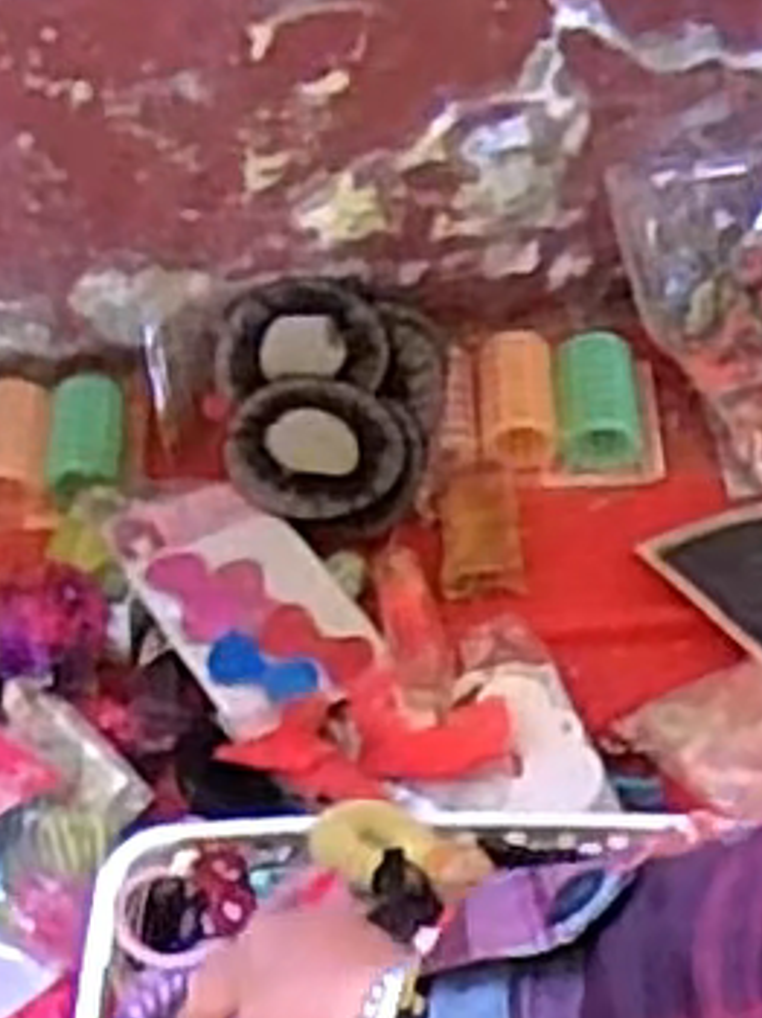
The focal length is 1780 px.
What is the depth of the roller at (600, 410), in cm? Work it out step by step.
Edges: (596, 330), (603, 472)
Physical size ≈ 7.7 cm
Size in the image = sqrt((603 - 596)^2 + (472 - 330)^2) = 142 px
Distance = focal length * physical size / size in the image = 1780 * 7.7 / 142 = 96.5 cm
